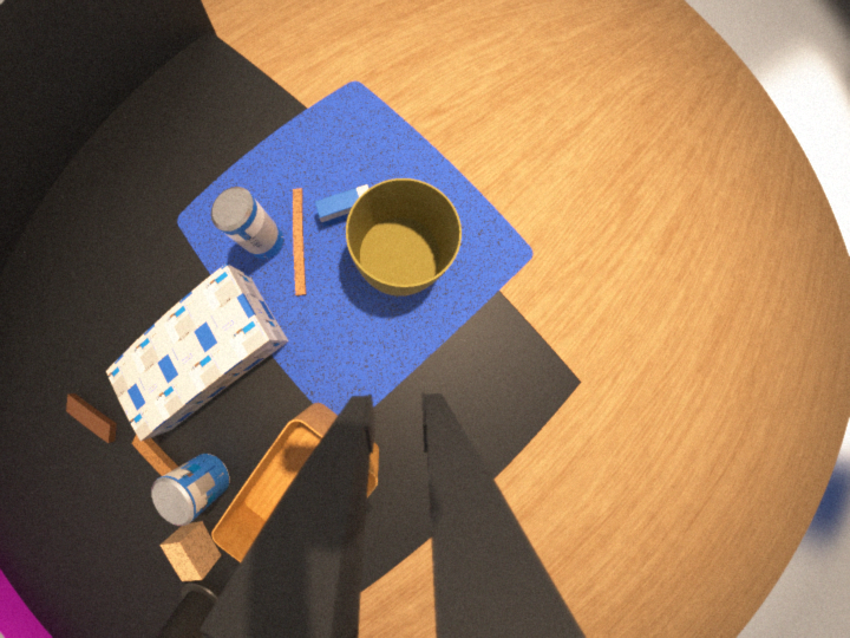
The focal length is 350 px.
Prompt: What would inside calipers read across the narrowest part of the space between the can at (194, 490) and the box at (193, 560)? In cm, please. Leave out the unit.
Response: 6.2

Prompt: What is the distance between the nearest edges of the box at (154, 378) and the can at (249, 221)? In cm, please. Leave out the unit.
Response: 2.8

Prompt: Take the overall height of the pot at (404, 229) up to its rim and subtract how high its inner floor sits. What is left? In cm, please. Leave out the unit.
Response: 10.4

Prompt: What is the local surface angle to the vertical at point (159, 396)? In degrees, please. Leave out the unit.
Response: 90

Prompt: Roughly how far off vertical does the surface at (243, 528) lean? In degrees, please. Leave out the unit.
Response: 0

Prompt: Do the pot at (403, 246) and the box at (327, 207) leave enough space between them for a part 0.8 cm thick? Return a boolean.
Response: true

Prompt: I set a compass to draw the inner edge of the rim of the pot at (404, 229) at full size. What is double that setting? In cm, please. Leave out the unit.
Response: 12.3

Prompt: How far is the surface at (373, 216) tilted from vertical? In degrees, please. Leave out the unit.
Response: 5

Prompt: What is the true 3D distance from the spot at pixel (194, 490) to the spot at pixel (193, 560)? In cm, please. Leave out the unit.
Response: 15.0

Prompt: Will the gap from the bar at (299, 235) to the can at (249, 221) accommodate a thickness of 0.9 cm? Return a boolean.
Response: true

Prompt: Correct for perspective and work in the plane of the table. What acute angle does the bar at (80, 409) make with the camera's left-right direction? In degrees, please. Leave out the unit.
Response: 18

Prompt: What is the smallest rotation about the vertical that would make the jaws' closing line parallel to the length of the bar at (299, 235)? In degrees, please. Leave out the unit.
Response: 85

